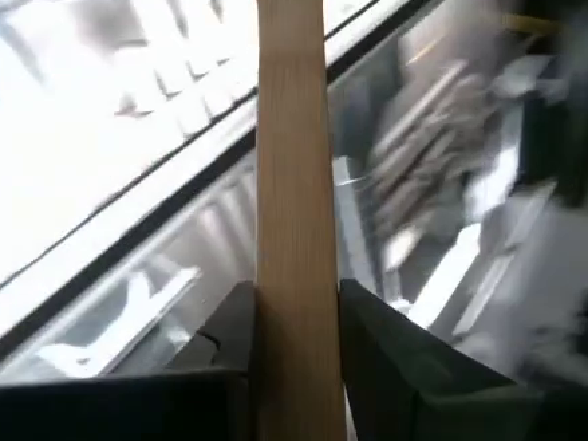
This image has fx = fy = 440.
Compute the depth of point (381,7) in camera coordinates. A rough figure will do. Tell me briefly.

Around 1.74 metres.

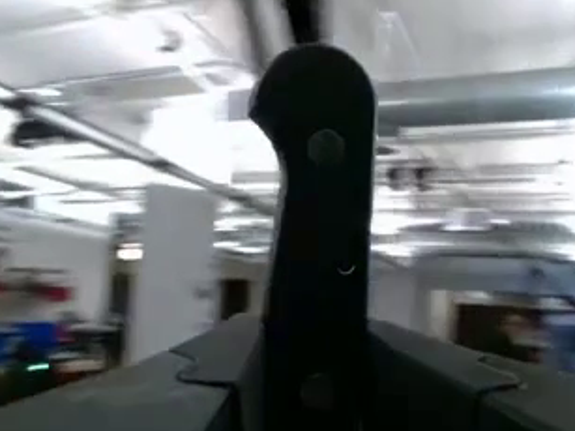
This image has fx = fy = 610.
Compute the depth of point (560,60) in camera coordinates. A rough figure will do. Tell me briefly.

Around 3.45 metres.

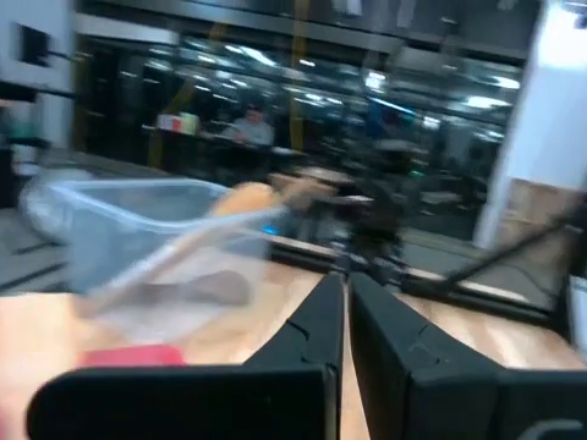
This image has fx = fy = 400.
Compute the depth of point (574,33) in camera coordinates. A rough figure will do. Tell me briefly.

Around 4.25 metres.

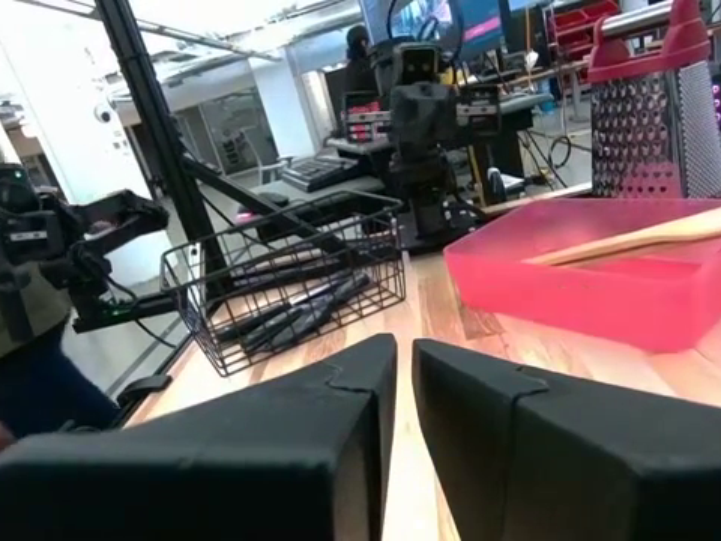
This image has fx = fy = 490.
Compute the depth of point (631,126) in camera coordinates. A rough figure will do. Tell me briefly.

Around 0.57 metres.

